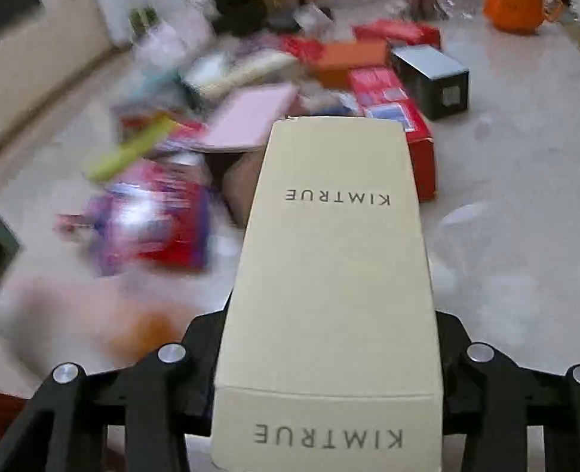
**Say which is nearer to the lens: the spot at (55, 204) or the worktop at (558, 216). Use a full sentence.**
For the spot at (55, 204) versus the worktop at (558, 216), closer to the camera is the worktop at (558, 216).

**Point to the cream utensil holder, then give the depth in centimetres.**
This image doesn't seem to have a cream utensil holder in it.

